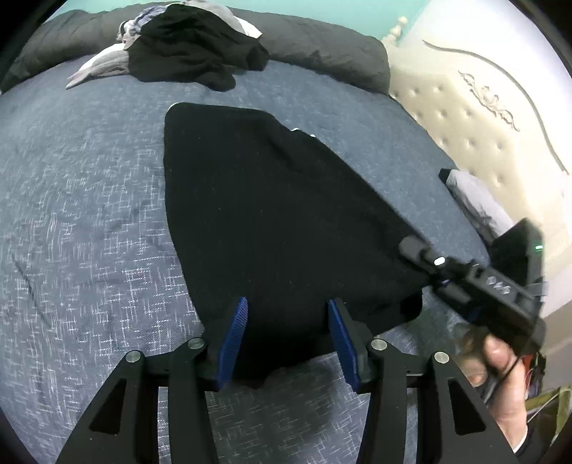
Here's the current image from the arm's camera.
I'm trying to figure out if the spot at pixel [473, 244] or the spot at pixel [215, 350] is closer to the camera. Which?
The spot at pixel [215, 350]
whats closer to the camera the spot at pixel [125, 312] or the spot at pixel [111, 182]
The spot at pixel [125, 312]
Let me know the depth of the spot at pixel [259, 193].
188 mm
